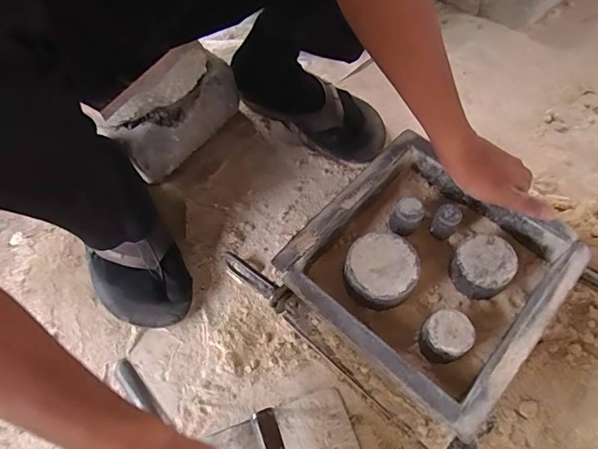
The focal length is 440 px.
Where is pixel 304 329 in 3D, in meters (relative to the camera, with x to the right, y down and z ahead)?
(0.007, 0.122, 0.507)

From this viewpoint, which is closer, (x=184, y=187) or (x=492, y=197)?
(x=492, y=197)

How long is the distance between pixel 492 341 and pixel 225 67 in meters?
0.50

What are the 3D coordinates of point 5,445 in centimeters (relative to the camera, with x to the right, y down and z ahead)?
(-33.1, 24.9, 49.2)

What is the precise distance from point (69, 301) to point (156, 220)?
16.4 centimetres

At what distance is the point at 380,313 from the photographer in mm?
460

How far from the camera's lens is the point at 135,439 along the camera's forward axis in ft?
1.02

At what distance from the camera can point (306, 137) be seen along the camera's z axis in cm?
67.8

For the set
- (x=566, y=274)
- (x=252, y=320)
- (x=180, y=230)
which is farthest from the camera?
(x=180, y=230)

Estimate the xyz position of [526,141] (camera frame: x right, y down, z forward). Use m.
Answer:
(0.338, -0.123, 0.647)

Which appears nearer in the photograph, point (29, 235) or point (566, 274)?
point (566, 274)

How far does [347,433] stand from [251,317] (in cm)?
17.5

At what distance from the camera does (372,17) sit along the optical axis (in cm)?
37.5

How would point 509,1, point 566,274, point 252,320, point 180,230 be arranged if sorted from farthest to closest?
point 509,1 → point 180,230 → point 252,320 → point 566,274

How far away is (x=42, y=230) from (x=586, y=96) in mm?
836

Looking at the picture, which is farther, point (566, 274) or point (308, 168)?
point (308, 168)

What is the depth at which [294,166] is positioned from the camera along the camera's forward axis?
2.159ft

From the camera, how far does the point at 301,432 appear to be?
483 mm

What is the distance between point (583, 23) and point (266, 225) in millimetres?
661

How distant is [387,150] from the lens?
51.4 cm

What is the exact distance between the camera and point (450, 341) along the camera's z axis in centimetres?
40.4

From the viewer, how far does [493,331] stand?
17.28 inches

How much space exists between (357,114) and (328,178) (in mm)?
111
